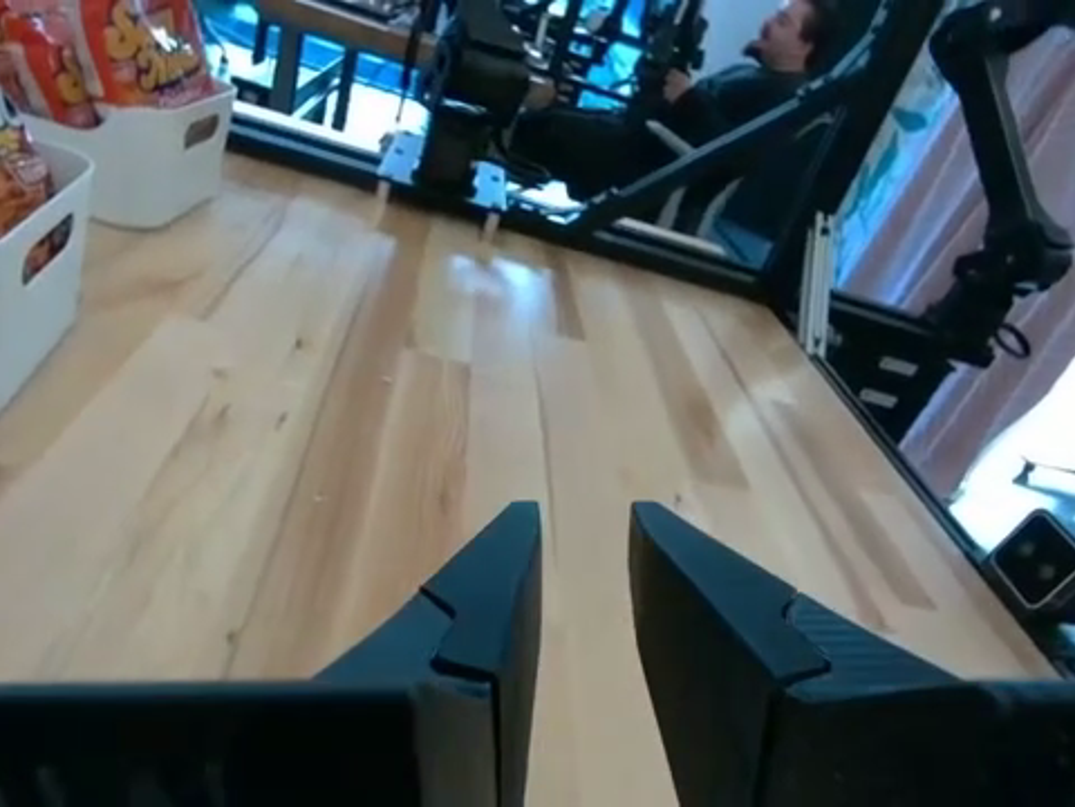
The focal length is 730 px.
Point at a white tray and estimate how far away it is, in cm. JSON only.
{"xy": [155, 149], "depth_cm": 46.3}
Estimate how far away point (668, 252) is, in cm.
78.6
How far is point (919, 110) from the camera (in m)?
4.089
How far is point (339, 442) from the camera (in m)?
0.360
